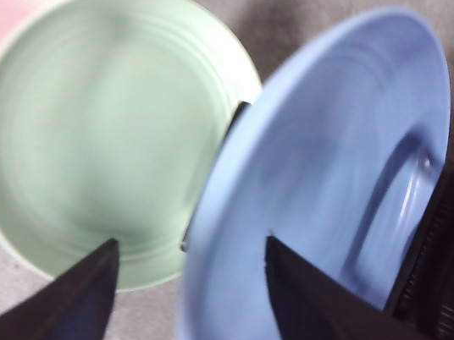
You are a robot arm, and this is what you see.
[INFO] wrist image vertical delta from the gripper's centerline to the green plate @ (102, 106): up by 0.4 in
[INFO] lateral correction for the blue plate @ (329, 166): right
[INFO] the blue plate @ (329, 166) approach depth from the gripper tips: 2.4 in
[INFO] L/R of the green plate @ (102, 106) w.r.t. gripper: left
[INFO] the green plate @ (102, 106) z distance from camera: 10.6 in
